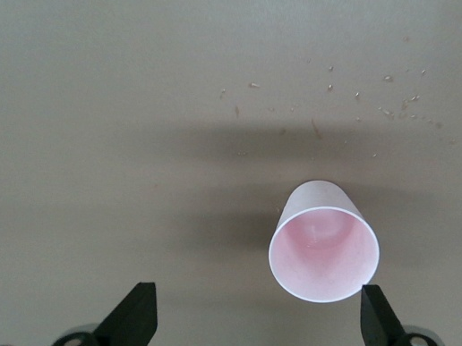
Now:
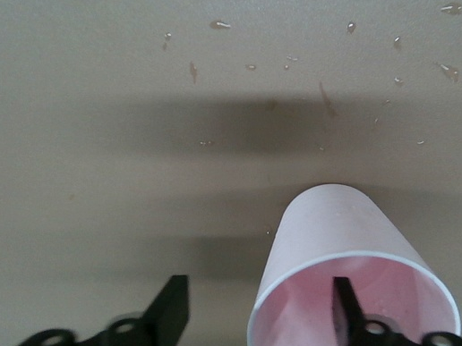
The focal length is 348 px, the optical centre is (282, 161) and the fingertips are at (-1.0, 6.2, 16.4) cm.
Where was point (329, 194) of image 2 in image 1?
[315, 185]
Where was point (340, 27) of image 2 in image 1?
[323, 88]
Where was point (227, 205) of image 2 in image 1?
[253, 192]
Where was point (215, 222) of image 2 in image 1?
[245, 203]
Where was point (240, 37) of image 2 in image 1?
[265, 93]
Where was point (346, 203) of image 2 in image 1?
[324, 188]
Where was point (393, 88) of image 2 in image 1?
[355, 123]
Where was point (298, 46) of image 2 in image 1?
[299, 98]
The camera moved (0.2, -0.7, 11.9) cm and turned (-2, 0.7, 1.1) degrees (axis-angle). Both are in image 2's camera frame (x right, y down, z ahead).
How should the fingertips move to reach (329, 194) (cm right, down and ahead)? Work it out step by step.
Same point in image 1: (315, 185)
Lens distortion: small
Corrected for the turn = (315, 185) rotated by (2, -0.7, -1.1) degrees = (311, 172)
Shift in y = 172 - 194 = -22 px
Pixels from centre = 172 - 161 = 11 px
Depth = (focal length × move down - pixels from centre × move ahead) / shift = (348 × (-0.7) - 11 × 11.9) / (-22) = (-243.6 - 130.9) / (-22) = -374.5 / (-22) = 17.0 cm
Right of the camera = (x - centre x) × depth / focal length = (329 - 282) × 17.0 / 348 = 2.3 cm
Down from the camera = (y - centre y) × depth / focal length = (194 - 161) × 17.0 / 348 = 1.6 cm
Offset = (right, down, depth) - fingertips = (2.3, 1.6, 17.0) - (-1.0, 6.2, 16.4) = (3.3, -4.6, 0.6) cm
Between the fingers? no
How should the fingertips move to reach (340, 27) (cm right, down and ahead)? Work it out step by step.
Same point in image 1: (323, 88)
Lens distortion: small
Corrected for the turn = (323, 88) rotated by (2, -0.7, -1.1) degrees = (317, 75)
Shift in y = 75 - 27 = 48 px
Pixels from centre = 75 - 161 = -86 px
Depth = (focal length × move down - pixels from centre × move ahead) / shift = (348 × (-0.7) - (-86) × 11.9) / 48 = (-243.6 - (-1023.4)) / 48 = 779.8 / 48 = 16.2 cm
Right of the camera = (x - centre x) × depth / focal length = (340 - 282) × 16.2 / 348 = 2.7 cm
Down from the camera = (y - centre y) × depth / focal length = (27 - 161) × 16.2 / 348 = -6.2 cm
Offset = (right, down, depth) - fingertips = (2.7, -6.2, 16.2) - (-1.0, 6.2, 16.4) = (3.7, -12.4, -0.2) cm
Between the fingers? no
